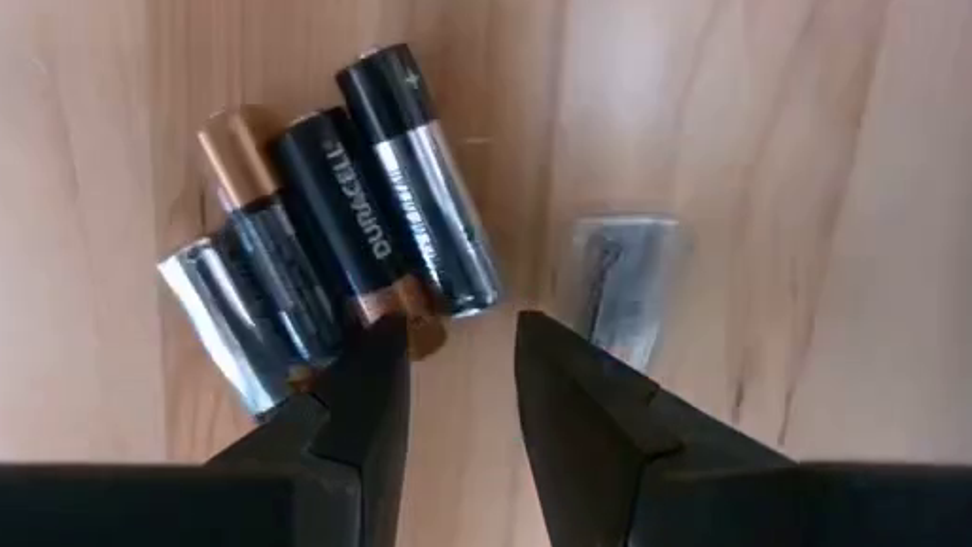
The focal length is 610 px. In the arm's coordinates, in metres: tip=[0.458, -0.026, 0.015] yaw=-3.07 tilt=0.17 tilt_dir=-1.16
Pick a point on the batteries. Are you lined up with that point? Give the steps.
Batteries: pixel (335, 233)
Where the gripper would land: (457, 322)
Offset right in the picture ≈ -0.022 m
Offset up in the picture ≈ 0.020 m
Picture right, in the arm's axes = (cos(yaw), sin(yaw)) = (cos(-3.07), sin(-3.07)) = (-0.997, -0.072)
Picture up, in the arm's axes = (-sin(yaw), cos(yaw)) = (0.072, -0.997)
Move = offset right × picture right + offset up × picture up = -0.022 × (-0.997, -0.072) + 0.020 × (0.072, -0.997) = (0.023, -0.018) m
Goal = tip + move = (0.458, -0.026) + (0.023, -0.018) = (0.481, -0.044) m
Length of the move = √(0.023² + (-0.018)²) = 0.029 m
Lined up (within 0.02 m)? 0.029 ≥ 0.02, so no
